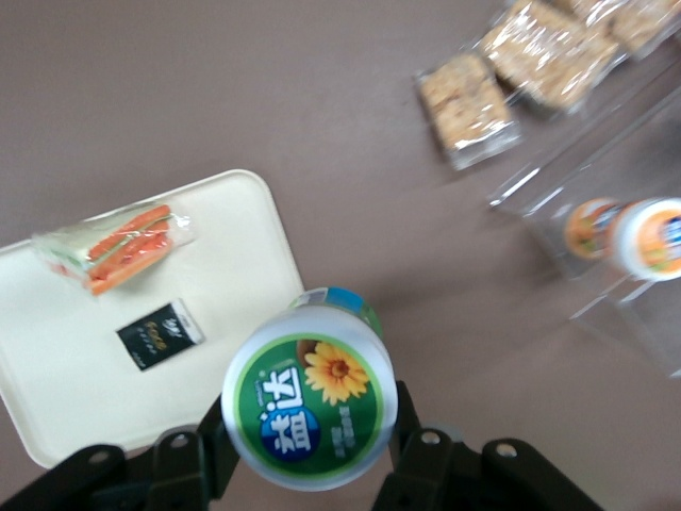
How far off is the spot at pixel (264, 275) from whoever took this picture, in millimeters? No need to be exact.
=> 456 mm
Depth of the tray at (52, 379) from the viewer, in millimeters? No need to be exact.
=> 484 mm
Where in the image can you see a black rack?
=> I don't see any black rack in this image.
